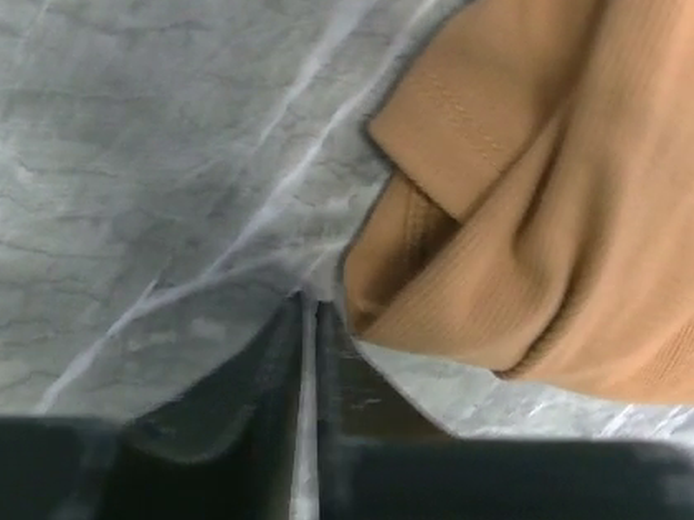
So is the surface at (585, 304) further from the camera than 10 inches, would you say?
no
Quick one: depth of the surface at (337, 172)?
about 5.5 inches
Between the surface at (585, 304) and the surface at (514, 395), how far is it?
about 2.7 inches
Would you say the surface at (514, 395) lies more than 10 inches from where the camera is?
no
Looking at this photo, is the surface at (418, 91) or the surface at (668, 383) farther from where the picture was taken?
the surface at (668, 383)
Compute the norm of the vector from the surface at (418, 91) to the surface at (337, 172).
about 1.0 inches
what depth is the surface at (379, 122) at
about 5.3 inches
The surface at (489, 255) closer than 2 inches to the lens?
no
